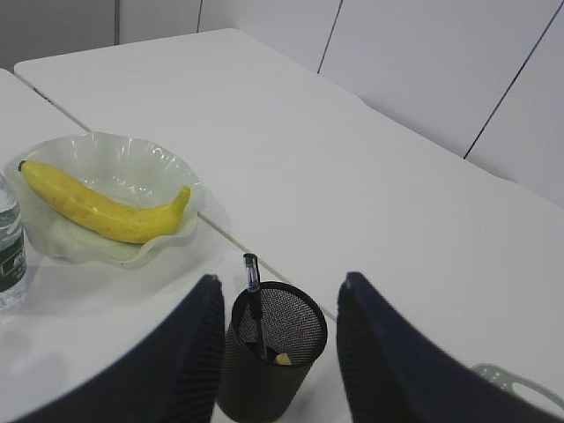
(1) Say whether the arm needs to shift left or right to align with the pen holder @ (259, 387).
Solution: left
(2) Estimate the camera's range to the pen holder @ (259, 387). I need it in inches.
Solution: 13.9 in
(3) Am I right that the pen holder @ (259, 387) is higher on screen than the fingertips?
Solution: no
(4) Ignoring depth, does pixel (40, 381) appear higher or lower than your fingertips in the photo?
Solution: lower
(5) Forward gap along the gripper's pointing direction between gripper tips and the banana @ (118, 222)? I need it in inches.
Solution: 13.4 in
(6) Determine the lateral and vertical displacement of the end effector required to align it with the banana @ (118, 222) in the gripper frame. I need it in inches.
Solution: 7.0 in left and 6.3 in down
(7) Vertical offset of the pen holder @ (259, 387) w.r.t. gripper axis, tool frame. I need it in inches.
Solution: 8.4 in down
